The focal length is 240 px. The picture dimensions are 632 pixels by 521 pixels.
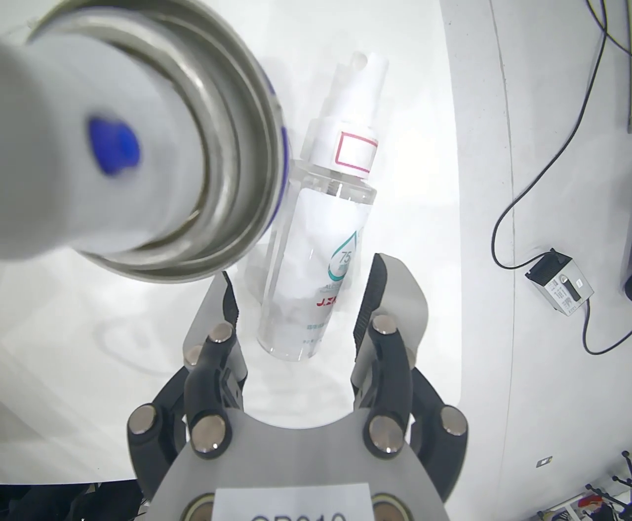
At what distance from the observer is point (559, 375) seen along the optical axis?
3.194 ft

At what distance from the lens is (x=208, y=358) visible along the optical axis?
7.7 cm

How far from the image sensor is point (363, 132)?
0.304ft

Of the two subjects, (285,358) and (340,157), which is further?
(285,358)

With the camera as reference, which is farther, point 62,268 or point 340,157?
point 62,268

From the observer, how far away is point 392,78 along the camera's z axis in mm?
107

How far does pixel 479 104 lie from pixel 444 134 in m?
0.735

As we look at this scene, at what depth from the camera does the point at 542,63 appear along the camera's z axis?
1.880ft

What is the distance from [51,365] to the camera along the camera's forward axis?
0.177 metres

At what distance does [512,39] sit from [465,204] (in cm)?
45.5

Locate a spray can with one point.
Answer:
(128, 138)

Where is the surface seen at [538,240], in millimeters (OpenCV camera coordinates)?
(776, -66, 750)

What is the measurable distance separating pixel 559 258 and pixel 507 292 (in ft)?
0.638

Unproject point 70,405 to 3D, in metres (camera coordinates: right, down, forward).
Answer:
(-0.206, 0.127, 0.198)

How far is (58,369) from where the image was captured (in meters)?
0.179

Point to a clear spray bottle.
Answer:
(320,246)

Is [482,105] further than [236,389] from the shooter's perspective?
Yes

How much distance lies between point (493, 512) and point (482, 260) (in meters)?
1.868

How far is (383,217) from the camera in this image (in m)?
0.136
